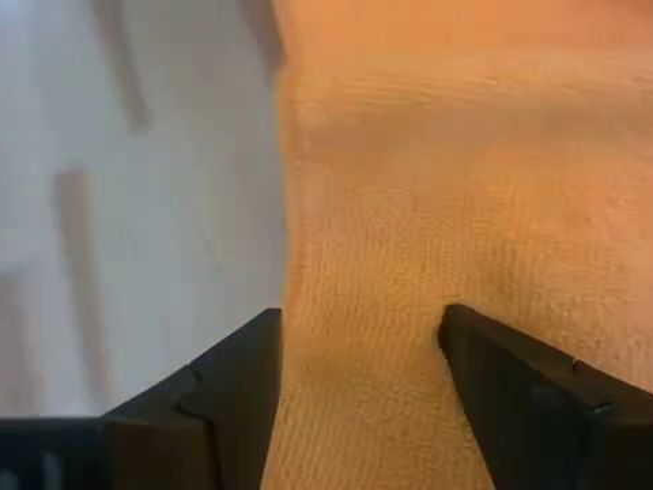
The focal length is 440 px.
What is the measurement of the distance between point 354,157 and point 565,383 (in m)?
0.077

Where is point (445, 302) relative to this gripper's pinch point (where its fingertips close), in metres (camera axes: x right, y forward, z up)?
(0.021, 0.002, 0.004)

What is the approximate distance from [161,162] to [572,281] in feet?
0.396

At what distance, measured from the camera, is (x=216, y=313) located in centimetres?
12.2

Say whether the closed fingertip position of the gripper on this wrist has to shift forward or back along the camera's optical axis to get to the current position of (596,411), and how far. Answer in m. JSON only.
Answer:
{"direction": "back", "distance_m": 0.050}

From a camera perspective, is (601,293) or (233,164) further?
(233,164)

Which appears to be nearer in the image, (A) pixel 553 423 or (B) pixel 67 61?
(A) pixel 553 423

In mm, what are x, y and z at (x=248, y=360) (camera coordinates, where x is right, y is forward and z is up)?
(-13, 74, -20)

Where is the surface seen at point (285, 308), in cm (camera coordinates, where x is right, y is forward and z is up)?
(-1.1, 11.6, -1.7)

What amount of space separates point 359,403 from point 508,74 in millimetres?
93

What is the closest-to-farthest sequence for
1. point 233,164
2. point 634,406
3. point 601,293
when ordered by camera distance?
point 634,406 < point 601,293 < point 233,164

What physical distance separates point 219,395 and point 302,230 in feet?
0.209

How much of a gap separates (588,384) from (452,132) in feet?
0.240

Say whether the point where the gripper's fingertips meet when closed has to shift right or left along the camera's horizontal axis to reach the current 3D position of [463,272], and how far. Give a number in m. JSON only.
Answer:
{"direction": "right", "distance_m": 0.026}

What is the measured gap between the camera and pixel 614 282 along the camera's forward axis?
0.104m

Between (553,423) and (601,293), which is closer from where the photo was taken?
(553,423)

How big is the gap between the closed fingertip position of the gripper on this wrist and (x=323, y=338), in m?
0.011

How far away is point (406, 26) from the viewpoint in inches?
5.03

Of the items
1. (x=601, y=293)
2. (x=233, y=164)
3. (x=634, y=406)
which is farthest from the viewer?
(x=233, y=164)

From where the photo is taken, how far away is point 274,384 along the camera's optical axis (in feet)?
0.303

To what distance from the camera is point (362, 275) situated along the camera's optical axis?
115 mm

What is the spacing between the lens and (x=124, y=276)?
13.2 cm

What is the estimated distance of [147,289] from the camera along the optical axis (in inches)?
5.08

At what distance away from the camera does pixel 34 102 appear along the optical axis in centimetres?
15.7

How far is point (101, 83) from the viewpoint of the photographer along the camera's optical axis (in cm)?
15.1

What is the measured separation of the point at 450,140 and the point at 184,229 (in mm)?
80

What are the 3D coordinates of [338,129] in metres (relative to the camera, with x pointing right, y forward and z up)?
(0.003, 0.123, 0.032)
